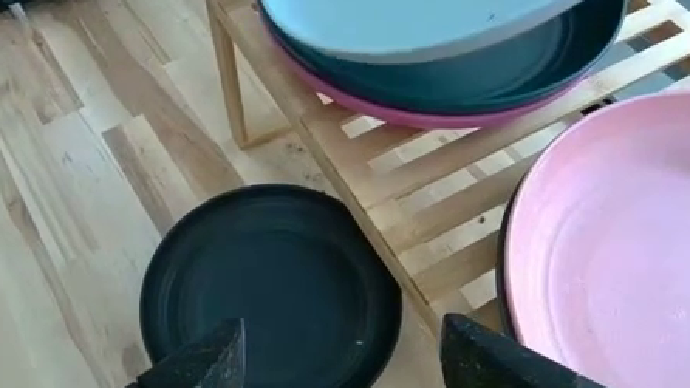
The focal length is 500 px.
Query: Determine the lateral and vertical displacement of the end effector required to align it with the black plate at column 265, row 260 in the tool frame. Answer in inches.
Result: 1.5 inches to the left, then 3.8 inches down
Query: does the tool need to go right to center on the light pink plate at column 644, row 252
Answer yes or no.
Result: yes
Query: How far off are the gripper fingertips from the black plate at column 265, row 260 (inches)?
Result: 12.2 inches
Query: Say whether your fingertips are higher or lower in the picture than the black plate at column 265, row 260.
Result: lower
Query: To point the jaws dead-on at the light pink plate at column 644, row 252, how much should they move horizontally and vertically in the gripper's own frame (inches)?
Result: 5.7 inches to the right, then 0.9 inches down
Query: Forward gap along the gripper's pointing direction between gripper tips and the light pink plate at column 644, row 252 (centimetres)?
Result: 11.3 centimetres
